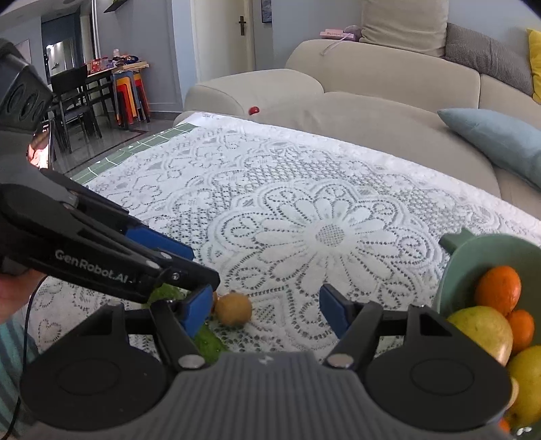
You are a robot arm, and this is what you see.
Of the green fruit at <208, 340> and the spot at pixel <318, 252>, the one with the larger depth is the spot at pixel <318, 252>.
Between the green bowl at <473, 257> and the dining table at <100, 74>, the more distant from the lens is the dining table.
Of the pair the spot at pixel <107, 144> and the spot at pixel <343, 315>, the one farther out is the spot at pixel <107, 144>.
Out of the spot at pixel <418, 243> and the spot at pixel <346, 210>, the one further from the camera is the spot at pixel <346, 210>.
